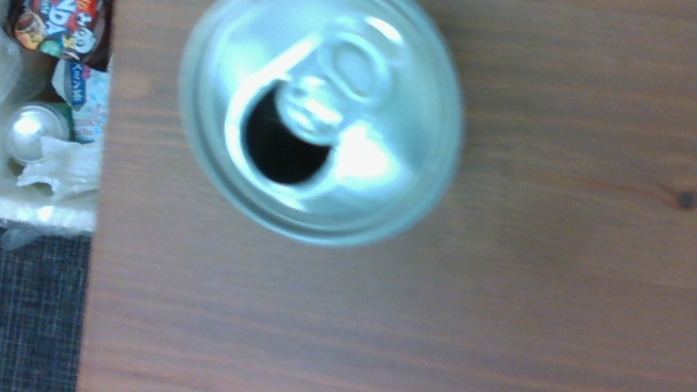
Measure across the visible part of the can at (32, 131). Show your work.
Actual span ≈ 5.5 cm
Endpoints: (8, 144), (66, 115)
Span in the image = √((66 - 8)² + (144 - 115)²) = 65 px
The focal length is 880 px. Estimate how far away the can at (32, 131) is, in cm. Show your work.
Distance from the camera = focal length × actual span / span in the image = 880 × 5.5 / 65 = 74.5 cm
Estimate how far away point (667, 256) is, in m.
0.30
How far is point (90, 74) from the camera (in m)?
0.80
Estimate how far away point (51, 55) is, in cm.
83.0
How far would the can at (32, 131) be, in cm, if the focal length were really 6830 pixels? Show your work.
Distance from the camera = focal length × actual span / span in the image = 6830 × 5.5 / 65 = 577.9 cm
